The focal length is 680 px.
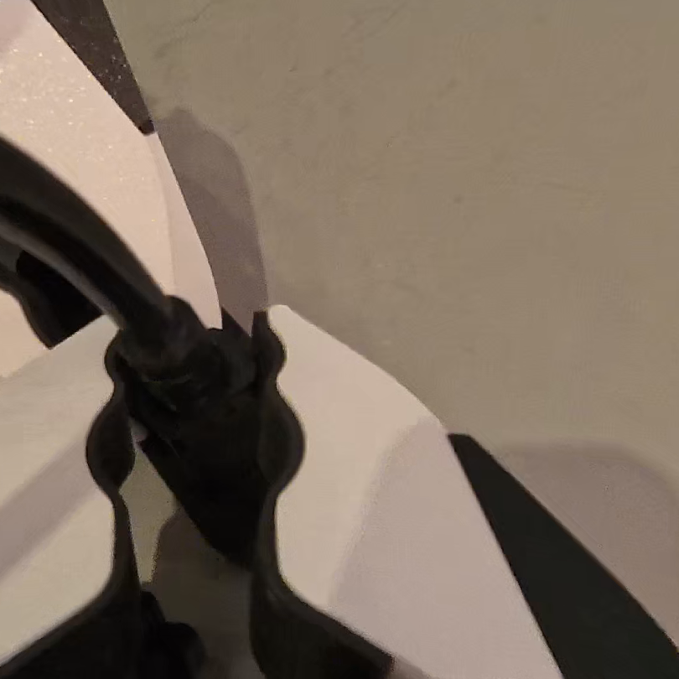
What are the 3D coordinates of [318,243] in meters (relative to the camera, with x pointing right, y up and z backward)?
(-0.009, 0.028, -0.203)

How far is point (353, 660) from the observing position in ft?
0.22

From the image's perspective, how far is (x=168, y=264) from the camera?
0.14 metres

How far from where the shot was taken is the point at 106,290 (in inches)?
3.37

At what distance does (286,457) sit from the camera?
0.10m

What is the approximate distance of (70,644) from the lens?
0.06 meters

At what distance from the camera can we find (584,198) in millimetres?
195

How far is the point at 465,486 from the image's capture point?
9.1 cm

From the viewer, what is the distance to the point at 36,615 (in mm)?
64

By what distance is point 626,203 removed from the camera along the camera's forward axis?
0.632 ft
